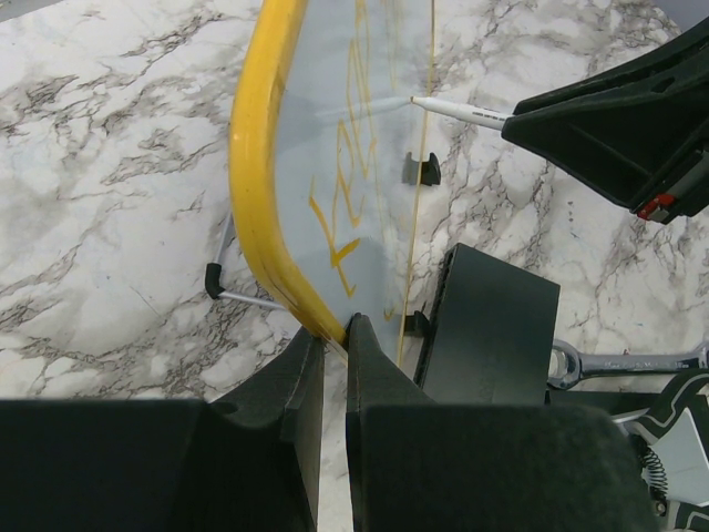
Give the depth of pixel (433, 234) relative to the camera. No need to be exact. 0.38m
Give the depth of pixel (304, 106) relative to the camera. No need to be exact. 0.09m
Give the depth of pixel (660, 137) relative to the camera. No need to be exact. 0.20m
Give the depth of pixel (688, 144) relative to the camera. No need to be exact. 0.19m
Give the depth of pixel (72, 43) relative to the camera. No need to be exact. 0.35m
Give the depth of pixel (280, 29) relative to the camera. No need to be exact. 0.07m
